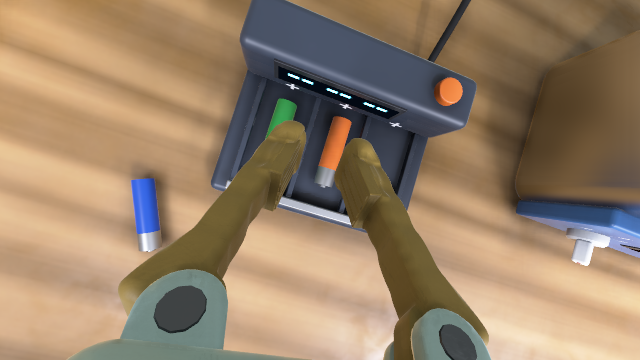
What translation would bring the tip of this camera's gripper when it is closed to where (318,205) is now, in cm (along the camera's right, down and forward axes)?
(-0.2, 3.3, 5.1)

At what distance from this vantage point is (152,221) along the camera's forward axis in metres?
0.174

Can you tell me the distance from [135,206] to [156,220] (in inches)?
0.63

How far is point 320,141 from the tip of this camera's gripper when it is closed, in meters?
0.054

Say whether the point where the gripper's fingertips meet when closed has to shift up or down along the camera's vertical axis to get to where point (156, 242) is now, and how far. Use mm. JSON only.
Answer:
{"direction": "down", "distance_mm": 57}

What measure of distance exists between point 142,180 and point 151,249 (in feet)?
0.156

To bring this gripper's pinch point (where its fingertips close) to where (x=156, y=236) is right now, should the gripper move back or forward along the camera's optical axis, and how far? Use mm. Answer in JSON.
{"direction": "forward", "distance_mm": 40}

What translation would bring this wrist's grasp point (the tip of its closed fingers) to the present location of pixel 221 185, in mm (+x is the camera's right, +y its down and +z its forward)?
(-69, 18, 40)

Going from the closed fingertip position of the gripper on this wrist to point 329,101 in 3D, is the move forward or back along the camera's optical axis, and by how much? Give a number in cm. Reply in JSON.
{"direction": "forward", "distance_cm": 5.3}

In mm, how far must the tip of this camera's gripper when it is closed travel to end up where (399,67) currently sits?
74

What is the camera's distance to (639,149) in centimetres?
15.6

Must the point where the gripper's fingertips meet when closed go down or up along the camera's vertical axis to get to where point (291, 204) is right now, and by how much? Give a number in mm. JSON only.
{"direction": "down", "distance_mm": 31}

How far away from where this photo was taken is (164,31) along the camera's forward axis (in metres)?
0.186

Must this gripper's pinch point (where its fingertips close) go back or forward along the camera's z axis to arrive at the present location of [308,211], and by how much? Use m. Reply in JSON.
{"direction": "forward", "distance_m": 0.040}

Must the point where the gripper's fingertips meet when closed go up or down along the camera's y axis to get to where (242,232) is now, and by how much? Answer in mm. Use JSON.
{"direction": "down", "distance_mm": 31}

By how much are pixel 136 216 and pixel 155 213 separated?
0.011 m

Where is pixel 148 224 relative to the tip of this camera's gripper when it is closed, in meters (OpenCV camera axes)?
(-0.118, 0.044, 0.037)

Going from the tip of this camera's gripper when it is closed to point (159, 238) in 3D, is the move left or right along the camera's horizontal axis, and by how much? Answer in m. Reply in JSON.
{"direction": "left", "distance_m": 0.114}

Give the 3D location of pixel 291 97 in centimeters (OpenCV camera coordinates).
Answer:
(-2.1, -6.0, 18.3)

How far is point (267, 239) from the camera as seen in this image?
0.650 ft
